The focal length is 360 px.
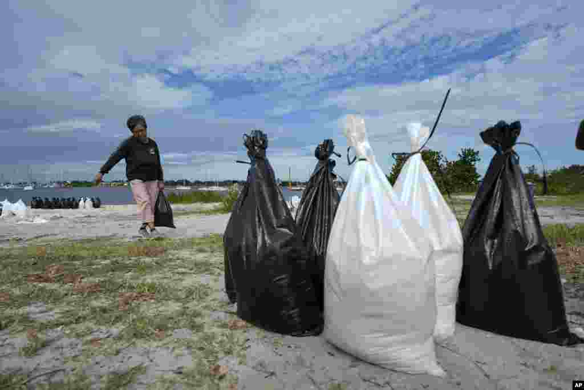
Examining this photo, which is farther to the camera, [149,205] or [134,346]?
[149,205]

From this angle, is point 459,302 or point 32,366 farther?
point 459,302

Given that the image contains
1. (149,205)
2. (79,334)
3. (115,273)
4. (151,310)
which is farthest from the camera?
(149,205)

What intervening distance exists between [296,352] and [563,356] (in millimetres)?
1378

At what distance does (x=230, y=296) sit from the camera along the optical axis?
2627mm

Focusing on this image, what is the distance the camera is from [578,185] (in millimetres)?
21734

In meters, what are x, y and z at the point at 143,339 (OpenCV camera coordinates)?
(-0.83, 0.81, 2.04)

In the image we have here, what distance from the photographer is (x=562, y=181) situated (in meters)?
23.9

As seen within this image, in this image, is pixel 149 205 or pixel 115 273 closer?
pixel 115 273

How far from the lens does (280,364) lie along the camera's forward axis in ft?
5.86

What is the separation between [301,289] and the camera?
2127mm

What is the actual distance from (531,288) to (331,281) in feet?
3.71

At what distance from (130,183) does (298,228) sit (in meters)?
4.37

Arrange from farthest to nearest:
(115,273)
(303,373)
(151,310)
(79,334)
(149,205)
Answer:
(149,205) > (115,273) > (151,310) > (79,334) > (303,373)

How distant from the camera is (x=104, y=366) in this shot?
1740 mm

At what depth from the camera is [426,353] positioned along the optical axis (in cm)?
173

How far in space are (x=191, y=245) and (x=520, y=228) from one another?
413 centimetres

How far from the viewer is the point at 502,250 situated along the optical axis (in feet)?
6.87

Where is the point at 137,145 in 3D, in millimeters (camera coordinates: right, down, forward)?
(-2433, -771, 5711)

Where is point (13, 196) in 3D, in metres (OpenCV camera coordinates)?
(-27.88, 0.17, 36.38)

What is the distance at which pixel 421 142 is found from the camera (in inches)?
92.4

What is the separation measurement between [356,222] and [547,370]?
1140 millimetres

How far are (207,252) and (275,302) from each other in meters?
2.73
